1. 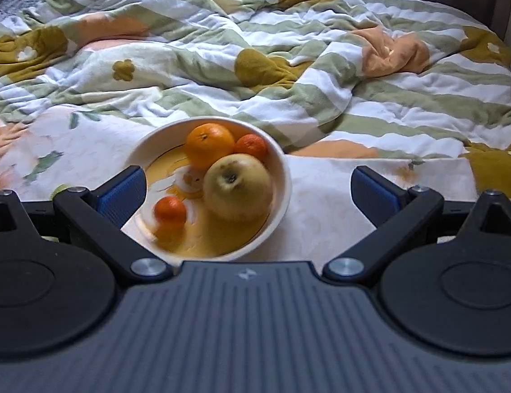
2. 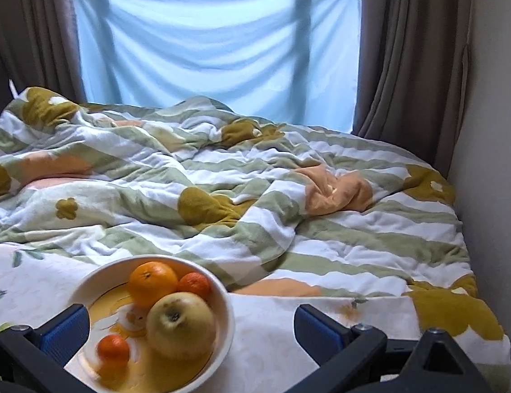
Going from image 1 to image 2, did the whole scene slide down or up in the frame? Down
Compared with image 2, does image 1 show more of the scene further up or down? Down
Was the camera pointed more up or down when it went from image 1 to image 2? Up
